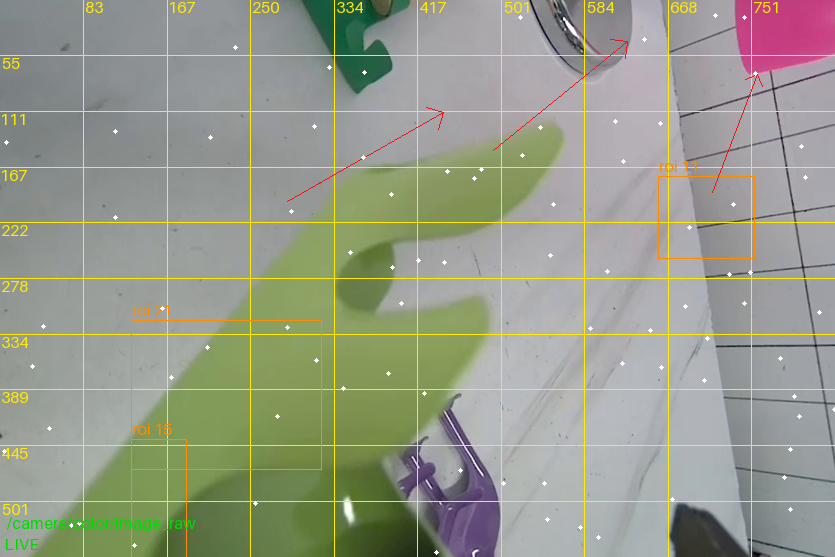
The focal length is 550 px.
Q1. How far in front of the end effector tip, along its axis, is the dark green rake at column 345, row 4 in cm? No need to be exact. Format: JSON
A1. {"result_cm": 23}

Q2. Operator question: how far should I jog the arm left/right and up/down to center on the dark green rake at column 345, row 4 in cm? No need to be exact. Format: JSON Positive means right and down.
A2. {"right_cm": -6, "down_cm": -6}

